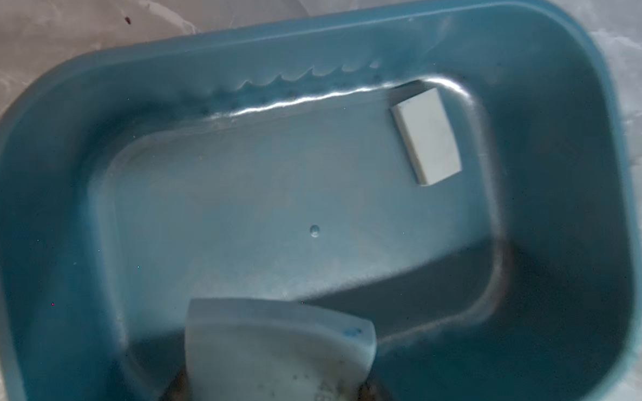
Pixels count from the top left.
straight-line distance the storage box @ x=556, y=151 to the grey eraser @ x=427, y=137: 58 mm
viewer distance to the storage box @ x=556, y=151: 189 mm
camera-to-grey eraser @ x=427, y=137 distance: 201 mm
